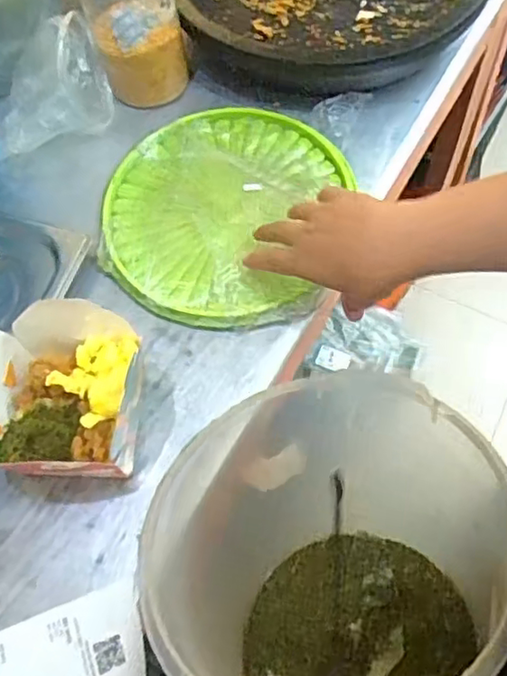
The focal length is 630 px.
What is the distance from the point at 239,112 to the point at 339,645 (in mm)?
524

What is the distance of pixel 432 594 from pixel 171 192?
0.452 meters

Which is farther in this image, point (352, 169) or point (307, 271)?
point (352, 169)

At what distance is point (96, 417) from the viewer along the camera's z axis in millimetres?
486

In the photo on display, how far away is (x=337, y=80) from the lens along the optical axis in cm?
62.7

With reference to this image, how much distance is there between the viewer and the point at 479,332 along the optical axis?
3.891ft

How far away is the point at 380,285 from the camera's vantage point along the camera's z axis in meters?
0.463

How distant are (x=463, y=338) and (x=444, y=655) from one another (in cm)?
74.1

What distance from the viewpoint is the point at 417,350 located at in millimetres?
1214

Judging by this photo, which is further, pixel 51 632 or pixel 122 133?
pixel 122 133

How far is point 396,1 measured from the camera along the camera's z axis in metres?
0.666

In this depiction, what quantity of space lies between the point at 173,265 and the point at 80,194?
0.543 ft

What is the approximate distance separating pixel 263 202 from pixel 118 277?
15.5 centimetres

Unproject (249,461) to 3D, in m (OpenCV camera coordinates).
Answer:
(-0.003, 0.107, 0.559)

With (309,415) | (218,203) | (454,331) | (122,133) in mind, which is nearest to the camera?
(309,415)

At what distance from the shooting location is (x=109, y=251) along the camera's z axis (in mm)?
588

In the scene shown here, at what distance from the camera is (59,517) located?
1.664ft

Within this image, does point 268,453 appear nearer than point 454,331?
Yes

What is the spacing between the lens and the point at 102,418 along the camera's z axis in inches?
19.21

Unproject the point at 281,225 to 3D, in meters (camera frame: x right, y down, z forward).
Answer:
(0.024, -0.097, 0.539)

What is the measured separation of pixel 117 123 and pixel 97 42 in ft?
0.273

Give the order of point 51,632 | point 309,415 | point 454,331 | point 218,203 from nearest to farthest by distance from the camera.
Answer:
point 51,632
point 309,415
point 218,203
point 454,331

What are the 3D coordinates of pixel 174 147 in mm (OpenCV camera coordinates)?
(-81, -196, 638)
